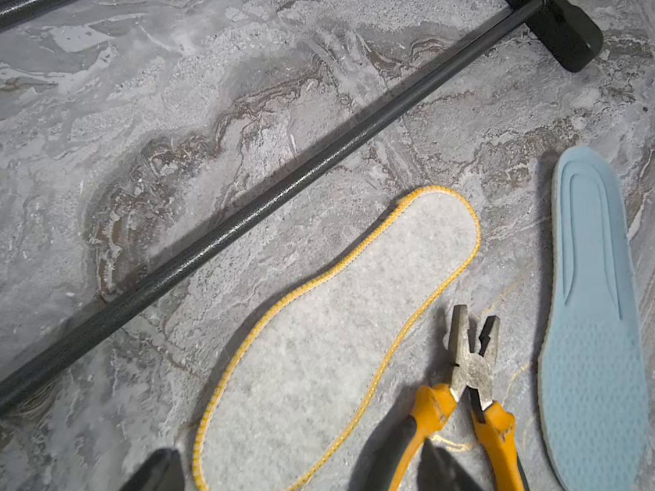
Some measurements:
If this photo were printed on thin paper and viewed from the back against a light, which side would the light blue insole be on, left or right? left
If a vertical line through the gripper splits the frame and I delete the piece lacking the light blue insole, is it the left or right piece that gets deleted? left
